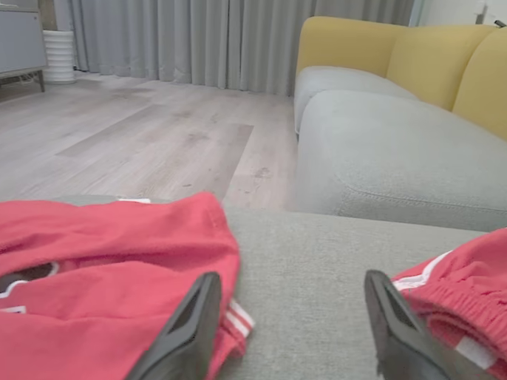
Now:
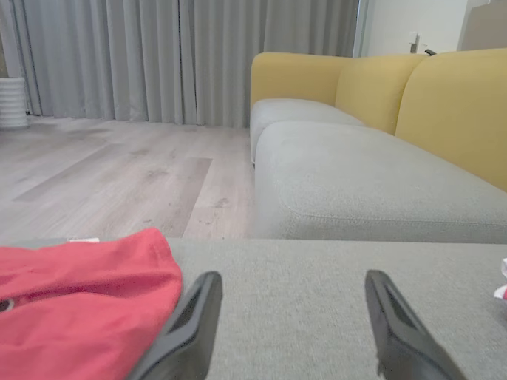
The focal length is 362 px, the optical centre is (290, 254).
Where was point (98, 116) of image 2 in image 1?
[143, 75]
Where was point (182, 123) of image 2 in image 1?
[225, 87]
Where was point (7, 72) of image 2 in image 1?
[56, 25]
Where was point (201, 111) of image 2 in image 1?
[245, 76]
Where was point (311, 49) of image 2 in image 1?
[365, 15]
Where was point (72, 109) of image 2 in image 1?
[117, 67]
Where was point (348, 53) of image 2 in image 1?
[404, 21]
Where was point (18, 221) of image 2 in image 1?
[61, 175]
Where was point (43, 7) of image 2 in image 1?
out of view
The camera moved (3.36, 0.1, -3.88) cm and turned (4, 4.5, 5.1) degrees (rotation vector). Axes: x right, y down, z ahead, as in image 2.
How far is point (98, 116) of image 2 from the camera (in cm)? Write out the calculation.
Match in image 1: (143, 75)
Lens distortion: small
With the camera's turn undone = (143, 75) rotated by (-4, -4.5, -5.1) degrees = (99, 114)
Shift in y = 114 - 116 = -2 px, too small to triangulate
Depth by eye ~ 336.7 cm
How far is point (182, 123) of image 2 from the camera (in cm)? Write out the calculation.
Match in image 1: (225, 87)
Lens distortion: small
With the camera's turn undone = (225, 87) rotated by (-4, -4.5, -5.1) degrees = (184, 121)
Shift in x = 184 - 182 = 2 px, too small to triangulate
Depth by eye ~ 345.9 cm
